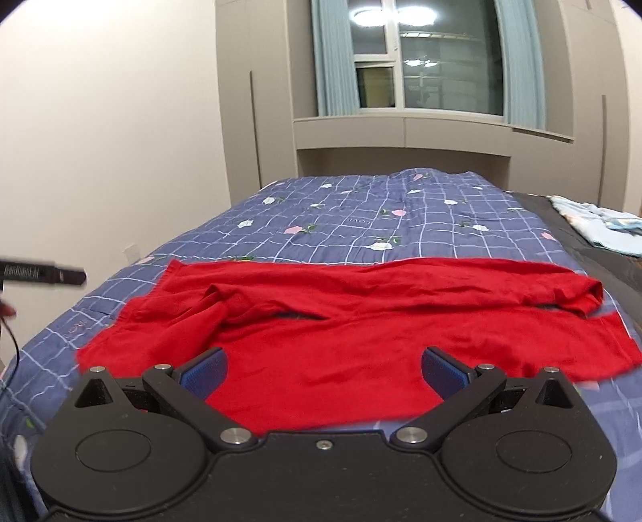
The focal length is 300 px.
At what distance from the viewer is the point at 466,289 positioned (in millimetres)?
347

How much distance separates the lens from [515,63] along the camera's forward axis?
1443 millimetres

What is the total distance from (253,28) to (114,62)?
3.242ft

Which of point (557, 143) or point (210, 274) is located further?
point (557, 143)

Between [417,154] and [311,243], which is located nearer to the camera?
[311,243]

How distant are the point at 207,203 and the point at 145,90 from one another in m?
0.863

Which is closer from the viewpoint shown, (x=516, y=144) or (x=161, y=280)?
(x=161, y=280)

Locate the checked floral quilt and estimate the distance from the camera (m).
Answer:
(361, 217), 0.772 m

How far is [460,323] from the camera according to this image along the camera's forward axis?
310 mm

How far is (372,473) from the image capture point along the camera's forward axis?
45 mm

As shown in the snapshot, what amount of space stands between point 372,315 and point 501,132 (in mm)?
1697

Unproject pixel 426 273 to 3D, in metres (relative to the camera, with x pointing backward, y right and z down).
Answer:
(-0.410, 0.142, -0.004)

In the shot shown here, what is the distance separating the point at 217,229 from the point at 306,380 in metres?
0.580

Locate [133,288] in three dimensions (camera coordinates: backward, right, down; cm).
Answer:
(-46.6, -35.2, 2.3)

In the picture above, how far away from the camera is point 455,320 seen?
1.042 ft

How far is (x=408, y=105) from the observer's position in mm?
2111

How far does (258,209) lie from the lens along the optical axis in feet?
2.920

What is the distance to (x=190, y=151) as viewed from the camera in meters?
1.596
